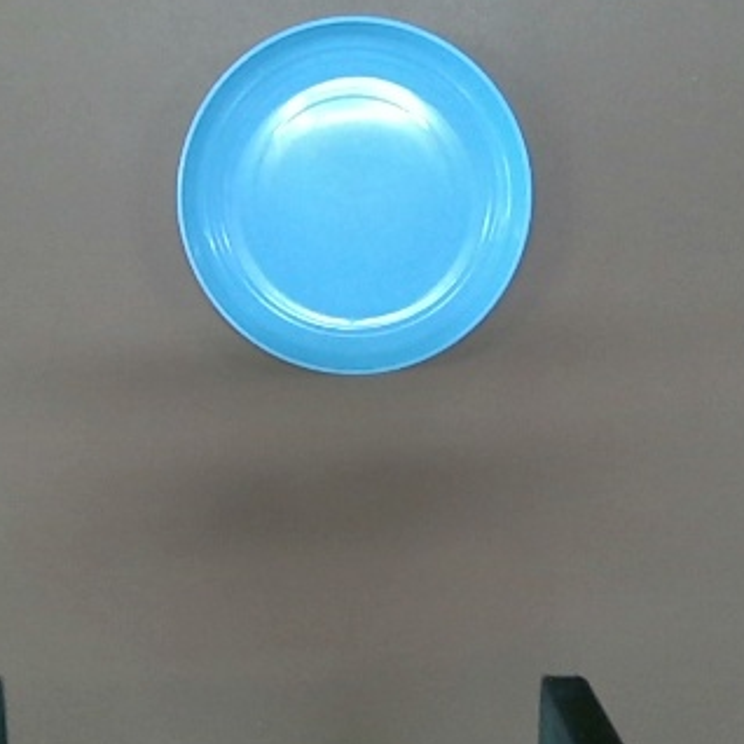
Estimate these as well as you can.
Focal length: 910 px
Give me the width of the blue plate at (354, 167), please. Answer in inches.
7.7 in.
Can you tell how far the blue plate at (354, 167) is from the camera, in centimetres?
52.0 cm.
